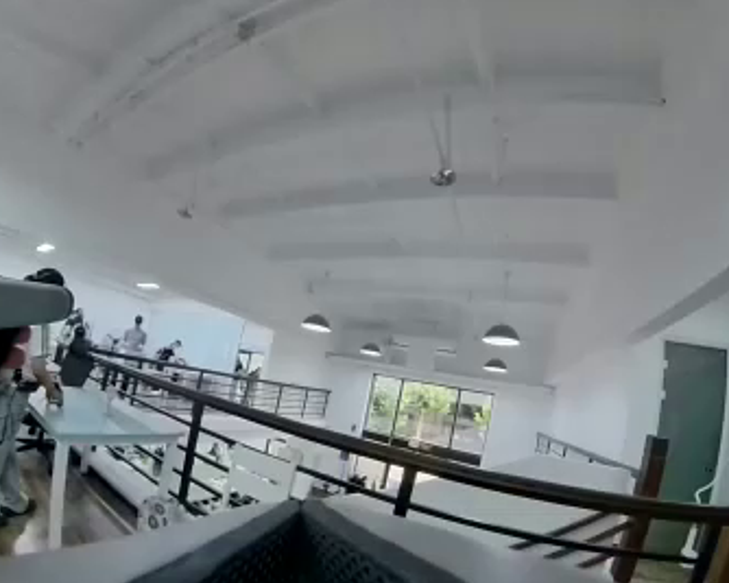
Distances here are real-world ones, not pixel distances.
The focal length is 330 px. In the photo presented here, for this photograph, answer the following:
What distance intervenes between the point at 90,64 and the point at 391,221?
4.292 meters

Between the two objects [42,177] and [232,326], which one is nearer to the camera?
[42,177]

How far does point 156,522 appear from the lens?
5.070 feet

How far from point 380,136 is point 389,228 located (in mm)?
1992

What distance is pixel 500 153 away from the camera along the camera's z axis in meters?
3.339

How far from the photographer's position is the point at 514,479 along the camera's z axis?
124.0 centimetres

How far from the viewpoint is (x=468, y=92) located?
266.1 cm

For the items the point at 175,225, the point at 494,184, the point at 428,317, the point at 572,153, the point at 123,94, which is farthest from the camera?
the point at 428,317

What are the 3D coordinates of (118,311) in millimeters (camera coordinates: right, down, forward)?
(-4663, 251, 5206)

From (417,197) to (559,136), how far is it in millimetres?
1804

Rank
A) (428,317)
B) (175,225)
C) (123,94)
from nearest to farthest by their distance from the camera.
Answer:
(123,94)
(175,225)
(428,317)

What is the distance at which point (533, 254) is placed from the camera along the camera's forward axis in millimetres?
5058

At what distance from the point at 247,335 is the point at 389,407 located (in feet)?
11.105

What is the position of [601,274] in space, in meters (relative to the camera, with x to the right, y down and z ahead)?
(3.259, -0.319, 4.228)

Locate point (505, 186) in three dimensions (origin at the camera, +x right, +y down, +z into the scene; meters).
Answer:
(1.694, -1.266, 3.905)

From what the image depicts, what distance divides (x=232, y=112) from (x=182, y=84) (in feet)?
2.030

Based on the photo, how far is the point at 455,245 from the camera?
553.0 centimetres

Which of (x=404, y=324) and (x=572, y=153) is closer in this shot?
(x=572, y=153)

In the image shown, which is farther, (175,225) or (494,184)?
(175,225)

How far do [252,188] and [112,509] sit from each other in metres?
4.493

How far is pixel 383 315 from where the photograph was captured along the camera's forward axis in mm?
7068

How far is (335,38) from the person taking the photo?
2391mm

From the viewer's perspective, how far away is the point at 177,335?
18.109 feet
